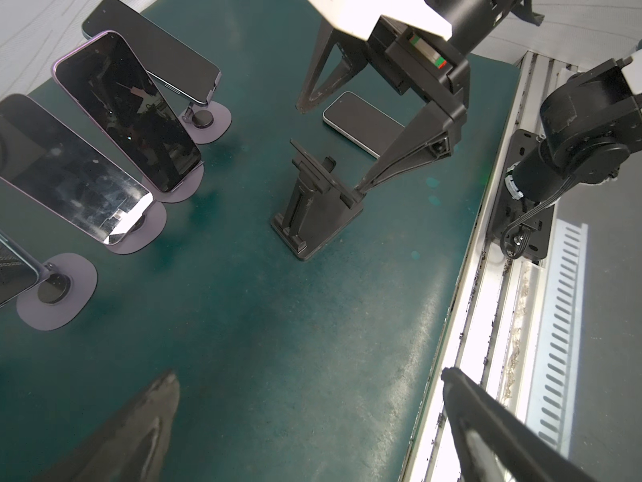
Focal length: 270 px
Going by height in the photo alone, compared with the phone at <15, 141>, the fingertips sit lower.
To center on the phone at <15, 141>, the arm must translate left.
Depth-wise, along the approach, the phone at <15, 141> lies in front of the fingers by 0.20 meters.
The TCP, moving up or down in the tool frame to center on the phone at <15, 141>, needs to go 0.05 meters up.
